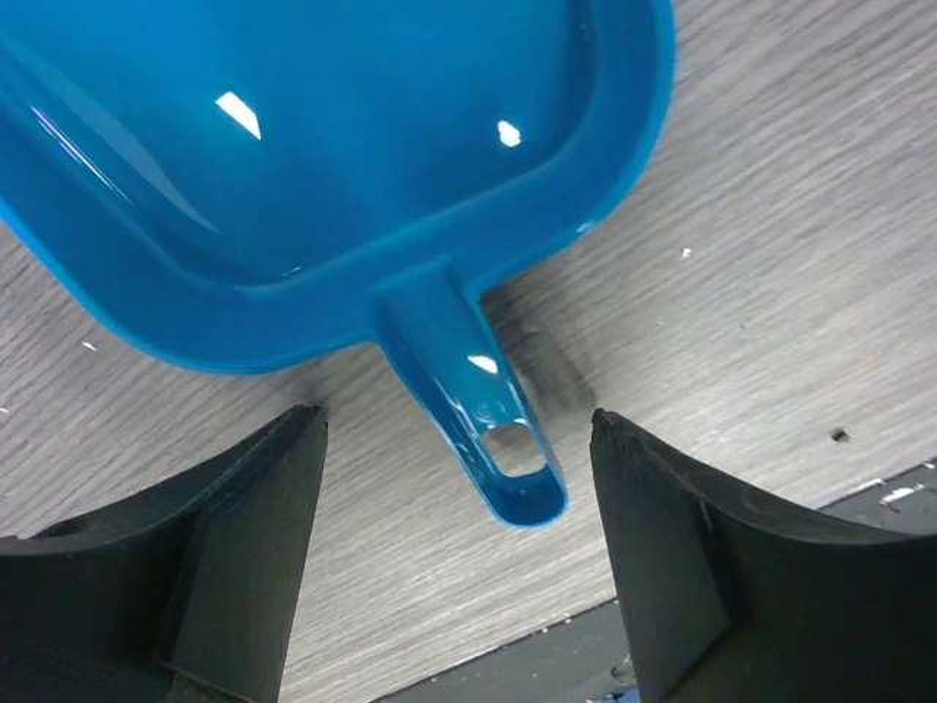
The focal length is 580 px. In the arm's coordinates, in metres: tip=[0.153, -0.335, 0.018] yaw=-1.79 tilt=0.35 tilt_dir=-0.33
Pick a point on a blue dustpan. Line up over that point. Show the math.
Blue dustpan: at (271, 183)
Spot straight below the gripper: (456, 425)
Offset right in the image ~ -0.037 m
Offset up in the image ~ 0.061 m
Image right, in the arm's axes = (cos(yaw), sin(yaw)) = (cos(-1.79), sin(-1.79)) = (-0.217, -0.976)
Image up, in the arm's axes = (-sin(yaw), cos(yaw)) = (0.976, -0.217)
Move = offset right * image right + offset up * image up = -0.037 * (-0.217, -0.976) + 0.061 * (0.976, -0.217) = (0.068, 0.023) m
New position = tip + move = (0.153, -0.335) + (0.068, 0.023) = (0.221, -0.312) m
Distance to move = sqrt(0.068**2 + 0.023**2) = 0.072 m
Already lined up (within 0.02 m)? 0.072 >= 0.02, so no
